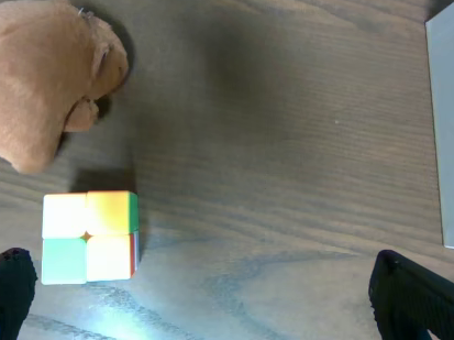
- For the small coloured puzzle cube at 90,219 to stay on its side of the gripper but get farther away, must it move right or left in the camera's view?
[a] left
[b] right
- [a] left
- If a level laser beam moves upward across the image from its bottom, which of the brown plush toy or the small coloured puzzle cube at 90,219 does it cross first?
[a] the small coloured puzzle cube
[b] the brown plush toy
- [a] the small coloured puzzle cube
